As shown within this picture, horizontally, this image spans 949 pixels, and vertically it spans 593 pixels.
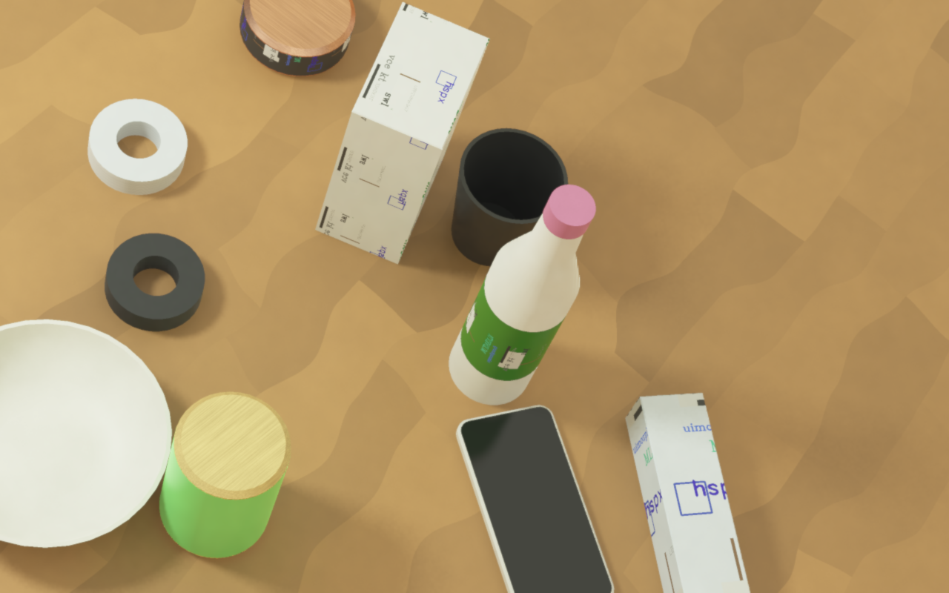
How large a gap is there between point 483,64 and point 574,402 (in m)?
0.293

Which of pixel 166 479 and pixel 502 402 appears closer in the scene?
pixel 166 479

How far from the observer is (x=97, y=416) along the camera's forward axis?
55.65 inches

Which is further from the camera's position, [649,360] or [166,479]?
[649,360]

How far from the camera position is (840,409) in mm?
1552

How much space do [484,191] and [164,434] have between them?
1.053 feet

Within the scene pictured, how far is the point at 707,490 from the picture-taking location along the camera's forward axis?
145.2 cm

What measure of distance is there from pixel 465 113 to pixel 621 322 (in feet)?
0.675

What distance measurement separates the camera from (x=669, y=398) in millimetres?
1481

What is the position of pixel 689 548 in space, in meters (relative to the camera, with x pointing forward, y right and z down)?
(1.428, 0.147, 0.173)

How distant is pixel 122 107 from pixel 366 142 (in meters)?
0.213

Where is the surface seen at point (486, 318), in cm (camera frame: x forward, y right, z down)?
(140.4, 0.8, 1.5)

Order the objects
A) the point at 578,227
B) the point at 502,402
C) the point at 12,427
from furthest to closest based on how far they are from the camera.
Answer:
the point at 502,402, the point at 12,427, the point at 578,227

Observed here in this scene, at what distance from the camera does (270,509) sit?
135.9 cm

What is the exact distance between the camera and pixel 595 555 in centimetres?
144.3

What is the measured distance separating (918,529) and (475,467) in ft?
1.090

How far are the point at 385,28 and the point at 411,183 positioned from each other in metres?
0.232

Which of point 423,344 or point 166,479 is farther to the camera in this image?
point 423,344

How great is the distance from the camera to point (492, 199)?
1.562 meters

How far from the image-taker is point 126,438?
4.607 feet

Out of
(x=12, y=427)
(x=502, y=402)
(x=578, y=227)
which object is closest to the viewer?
(x=578, y=227)

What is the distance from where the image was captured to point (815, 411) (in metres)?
1.547

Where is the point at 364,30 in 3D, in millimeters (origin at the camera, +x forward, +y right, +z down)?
(1620, -85, -206)
